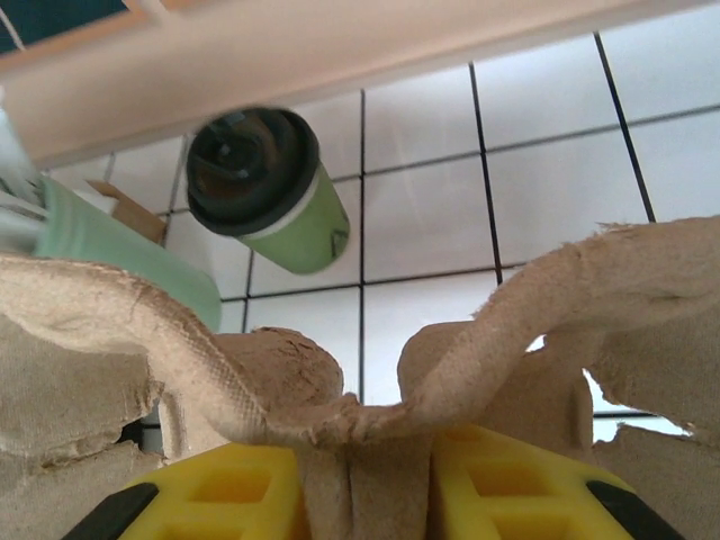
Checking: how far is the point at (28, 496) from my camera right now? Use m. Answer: 0.094 meters
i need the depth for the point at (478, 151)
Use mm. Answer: 351 millimeters
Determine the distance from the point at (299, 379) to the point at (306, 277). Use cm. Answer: 27.5 centimeters
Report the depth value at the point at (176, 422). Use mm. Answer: 96 millimeters
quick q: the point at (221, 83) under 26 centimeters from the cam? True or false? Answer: False
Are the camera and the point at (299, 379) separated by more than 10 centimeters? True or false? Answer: False
